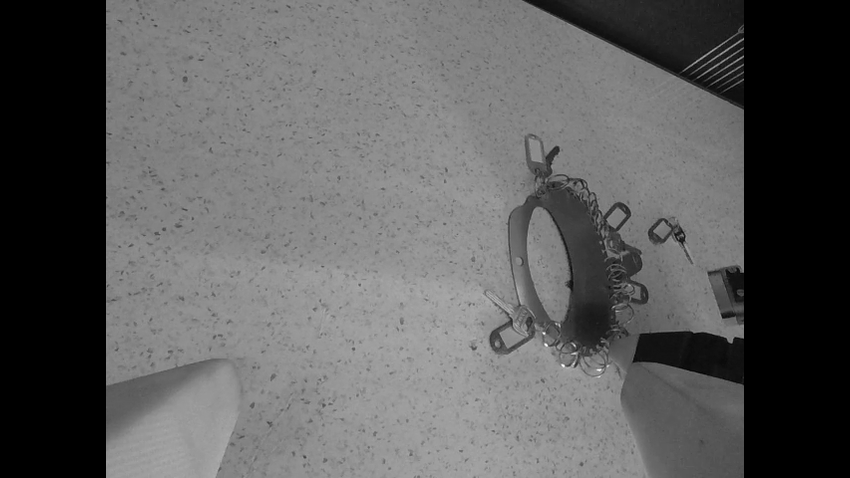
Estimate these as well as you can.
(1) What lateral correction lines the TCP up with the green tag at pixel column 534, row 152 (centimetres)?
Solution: right by 10.8 cm
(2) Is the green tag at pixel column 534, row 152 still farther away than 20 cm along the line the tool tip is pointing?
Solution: yes
